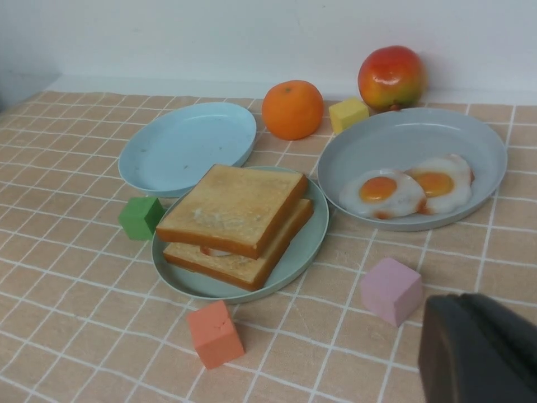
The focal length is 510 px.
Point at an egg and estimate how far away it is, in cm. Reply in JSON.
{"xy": [383, 195], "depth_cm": 50.2}
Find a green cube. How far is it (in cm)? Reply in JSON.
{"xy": [142, 213], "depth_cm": 55.0}
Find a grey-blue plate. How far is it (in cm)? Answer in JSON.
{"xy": [405, 136], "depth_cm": 57.8}
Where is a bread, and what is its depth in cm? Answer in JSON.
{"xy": [226, 219], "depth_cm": 49.0}
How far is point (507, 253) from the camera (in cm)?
43.4
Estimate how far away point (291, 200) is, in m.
0.50
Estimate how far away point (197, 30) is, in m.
0.76
